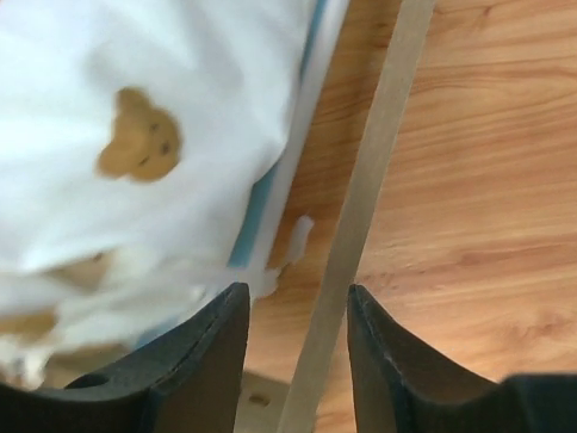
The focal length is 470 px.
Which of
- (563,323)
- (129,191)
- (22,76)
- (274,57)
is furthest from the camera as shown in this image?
(563,323)

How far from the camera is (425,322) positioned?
0.315 metres

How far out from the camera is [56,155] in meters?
0.172

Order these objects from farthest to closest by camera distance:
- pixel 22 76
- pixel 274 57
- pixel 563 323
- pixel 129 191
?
pixel 563 323
pixel 274 57
pixel 129 191
pixel 22 76

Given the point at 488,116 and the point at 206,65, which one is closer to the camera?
the point at 206,65

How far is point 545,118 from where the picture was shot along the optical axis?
0.314m

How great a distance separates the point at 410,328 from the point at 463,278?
50 mm

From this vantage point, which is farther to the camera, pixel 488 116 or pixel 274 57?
pixel 488 116

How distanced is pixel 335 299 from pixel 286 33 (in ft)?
0.408

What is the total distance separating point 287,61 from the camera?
218 millimetres

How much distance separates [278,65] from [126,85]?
70 millimetres

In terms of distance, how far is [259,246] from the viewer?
0.217 m

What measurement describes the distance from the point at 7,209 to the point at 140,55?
0.073 meters

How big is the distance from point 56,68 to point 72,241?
0.202ft

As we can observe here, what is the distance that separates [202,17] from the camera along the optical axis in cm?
19.2

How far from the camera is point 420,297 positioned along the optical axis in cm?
31.7

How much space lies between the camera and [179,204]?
0.638ft

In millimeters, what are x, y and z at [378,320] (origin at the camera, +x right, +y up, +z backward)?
(21, -24, -107)

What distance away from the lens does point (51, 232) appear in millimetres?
176

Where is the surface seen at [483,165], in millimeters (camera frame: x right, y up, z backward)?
(137, 36, -318)

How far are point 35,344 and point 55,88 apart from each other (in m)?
0.095

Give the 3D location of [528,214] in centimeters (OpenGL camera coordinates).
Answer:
(16.7, 0.2, -31.1)

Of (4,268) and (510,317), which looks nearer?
(4,268)
